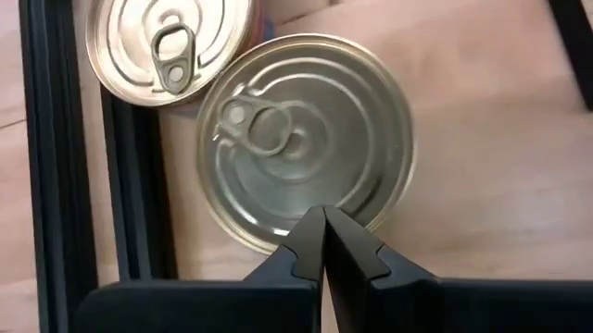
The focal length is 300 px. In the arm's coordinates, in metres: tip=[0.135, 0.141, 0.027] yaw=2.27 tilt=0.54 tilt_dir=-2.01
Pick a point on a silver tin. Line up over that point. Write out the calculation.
Silver tin: pixel (306, 139)
Going straight down, the gripper lands at: (339, 218)
Gap right in the picture ≈ -0.011 m
Gap up in the picture ≈ 0.035 m
Picture right, in the arm's axes = (cos(yaw), sin(yaw)) = (cos(2.27), sin(2.27)) = (-0.644, 0.765)
Picture up, in the arm's axes = (-sin(yaw), cos(yaw)) = (-0.765, -0.644)
Move = gap right × picture right + gap up × picture up = -0.011 × (-0.644, 0.765) + 0.035 × (-0.765, -0.644) = (-0.020, -0.031) m
New position = tip + move = (0.135, 0.141) + (-0.020, -0.031) = (0.115, 0.110) m
Distance to move = √((-0.020)² + (-0.031)²) = 0.037 m
Lined up to begin with (within 0.02 m)? 0.037 ≥ 0.02, so no
